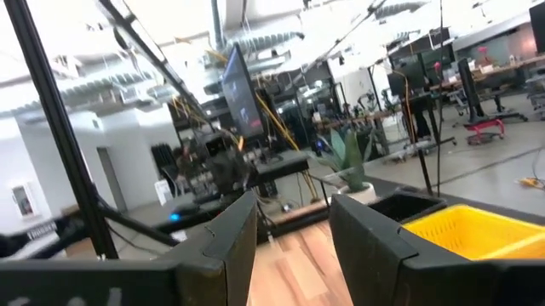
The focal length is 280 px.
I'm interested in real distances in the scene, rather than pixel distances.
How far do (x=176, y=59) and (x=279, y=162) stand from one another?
378.8cm

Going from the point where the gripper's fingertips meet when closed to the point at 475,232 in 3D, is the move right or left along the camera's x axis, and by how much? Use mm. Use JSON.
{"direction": "right", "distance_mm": 295}

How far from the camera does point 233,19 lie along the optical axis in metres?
3.891

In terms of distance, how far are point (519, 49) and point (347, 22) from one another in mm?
2635

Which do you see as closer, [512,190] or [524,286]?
[524,286]

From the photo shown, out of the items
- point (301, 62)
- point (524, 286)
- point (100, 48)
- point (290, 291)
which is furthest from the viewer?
point (301, 62)

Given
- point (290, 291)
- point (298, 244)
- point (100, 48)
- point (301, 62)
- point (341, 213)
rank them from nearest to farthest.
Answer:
point (341, 213), point (290, 291), point (298, 244), point (100, 48), point (301, 62)

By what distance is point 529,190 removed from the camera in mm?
2361

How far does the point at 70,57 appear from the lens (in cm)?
370.5

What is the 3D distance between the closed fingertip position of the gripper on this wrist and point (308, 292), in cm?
44.1

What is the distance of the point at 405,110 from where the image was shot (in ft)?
14.457

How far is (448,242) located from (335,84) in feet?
15.733

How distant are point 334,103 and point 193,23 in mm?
2635

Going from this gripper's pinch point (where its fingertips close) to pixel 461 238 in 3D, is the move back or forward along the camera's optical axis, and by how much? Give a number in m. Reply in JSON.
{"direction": "forward", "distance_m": 0.319}

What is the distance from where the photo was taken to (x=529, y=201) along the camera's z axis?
2180 millimetres

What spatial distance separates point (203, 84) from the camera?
443.7 centimetres

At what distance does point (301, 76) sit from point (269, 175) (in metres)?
4.078

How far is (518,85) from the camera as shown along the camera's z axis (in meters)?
4.366

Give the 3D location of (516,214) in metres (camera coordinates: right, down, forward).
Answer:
(1.840, 0.447, 2.048)

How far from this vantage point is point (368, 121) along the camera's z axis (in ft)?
15.434

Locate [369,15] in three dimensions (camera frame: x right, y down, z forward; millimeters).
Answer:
(1660, -2370, 4649)

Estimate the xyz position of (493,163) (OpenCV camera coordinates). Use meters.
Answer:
(2.598, 0.100, 3.192)

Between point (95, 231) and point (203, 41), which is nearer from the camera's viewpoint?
point (95, 231)

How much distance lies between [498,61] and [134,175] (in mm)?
6259

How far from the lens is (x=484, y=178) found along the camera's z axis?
288.5 centimetres

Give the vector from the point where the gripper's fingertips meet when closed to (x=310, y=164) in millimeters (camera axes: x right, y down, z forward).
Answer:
(159, 22, 1093)
